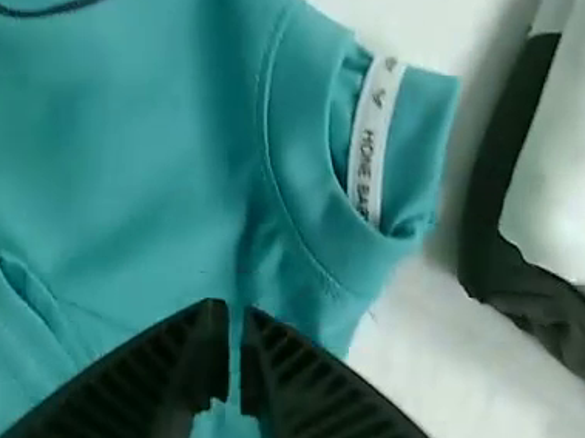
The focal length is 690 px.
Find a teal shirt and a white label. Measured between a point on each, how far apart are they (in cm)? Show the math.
Teal shirt: pixel (56, 124), depth ≈ 21.3 cm
White label: pixel (375, 108), depth ≈ 23.3 cm
Difference in the image plane ≈ 10.1 cm
Depth difference = 23.3 − 21.3 = 2.0 cm
Straight-line distance = √(difference in the image plane² + depth difference²) = √(10.1² + 2.0²) = 10.3 cm
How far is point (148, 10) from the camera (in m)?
0.22
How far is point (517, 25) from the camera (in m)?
0.26
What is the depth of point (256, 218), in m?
0.23
